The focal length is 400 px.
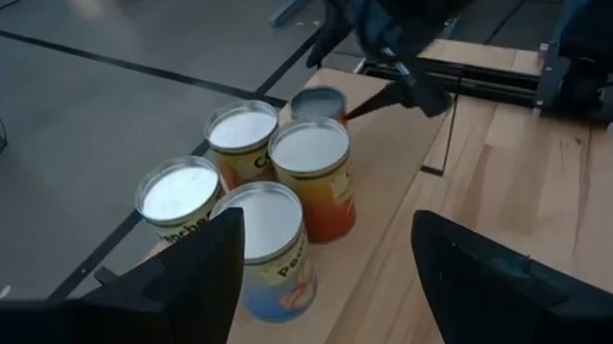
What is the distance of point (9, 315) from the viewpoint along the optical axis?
3.4 cm

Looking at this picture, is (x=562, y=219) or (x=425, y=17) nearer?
(x=425, y=17)

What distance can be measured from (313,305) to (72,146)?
7.443 ft

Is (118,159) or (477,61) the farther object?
(118,159)

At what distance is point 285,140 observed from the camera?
1.098 ft

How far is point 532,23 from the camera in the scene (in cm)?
246.5

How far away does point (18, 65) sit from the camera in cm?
293.0

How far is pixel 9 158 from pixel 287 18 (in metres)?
2.011

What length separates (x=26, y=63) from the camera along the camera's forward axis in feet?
9.621

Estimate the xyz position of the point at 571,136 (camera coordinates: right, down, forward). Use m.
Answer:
(0.420, -0.056, 0.626)

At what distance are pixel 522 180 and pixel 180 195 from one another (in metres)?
0.497

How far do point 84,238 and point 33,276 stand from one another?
9.04 inches

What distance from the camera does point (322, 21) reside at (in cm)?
278.9

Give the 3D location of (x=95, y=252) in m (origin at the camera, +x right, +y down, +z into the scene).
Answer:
(-0.885, 0.336, 1.636)

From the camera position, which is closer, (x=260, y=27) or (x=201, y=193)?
(x=201, y=193)

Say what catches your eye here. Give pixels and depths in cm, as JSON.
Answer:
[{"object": "can tops", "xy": [179, 193], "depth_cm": 30.8}]

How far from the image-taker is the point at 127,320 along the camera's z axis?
0.047 metres

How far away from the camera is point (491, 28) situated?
2466 millimetres
